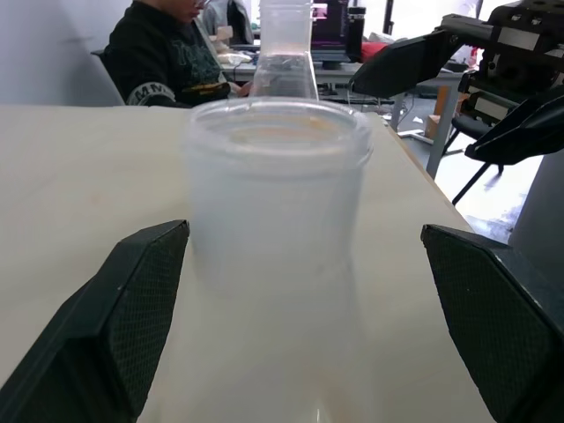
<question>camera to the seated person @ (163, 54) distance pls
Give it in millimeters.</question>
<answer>915 millimeters.</answer>
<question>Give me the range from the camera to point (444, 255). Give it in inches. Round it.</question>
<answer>4 inches.</answer>
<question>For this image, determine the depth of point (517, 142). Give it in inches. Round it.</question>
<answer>6 inches.</answer>
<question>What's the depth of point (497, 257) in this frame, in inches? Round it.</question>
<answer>3 inches.</answer>
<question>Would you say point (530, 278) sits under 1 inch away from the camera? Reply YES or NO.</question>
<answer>NO.</answer>
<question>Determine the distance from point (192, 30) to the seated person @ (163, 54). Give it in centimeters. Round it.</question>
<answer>17 centimeters.</answer>
